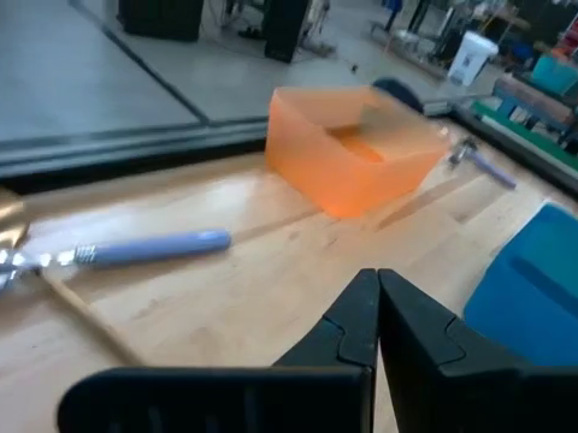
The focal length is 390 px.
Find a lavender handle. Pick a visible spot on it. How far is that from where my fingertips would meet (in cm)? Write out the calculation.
Where the fingertips would meet: pixel (379, 287), depth ~ 11.0 cm
Lavender handle: pixel (200, 242), depth ~ 26.5 cm
Ahead = object depth - fingertip depth = 26.5 - 11.0 = 15.5 cm
Right of the fingertips ~ -10.7 cm
Down from the fingertips ~ -0.4 cm
Straight-line distance = sqrt(ahead**2 + right**2 + down**2) = sqrt(15.5**2 + (-10.7)**2 + (-0.4)**2) = 18.8 cm
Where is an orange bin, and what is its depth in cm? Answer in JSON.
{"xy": [347, 162], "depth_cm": 33.1}
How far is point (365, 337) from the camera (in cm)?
6.6
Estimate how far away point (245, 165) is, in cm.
37.0
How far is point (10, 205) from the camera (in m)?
0.226
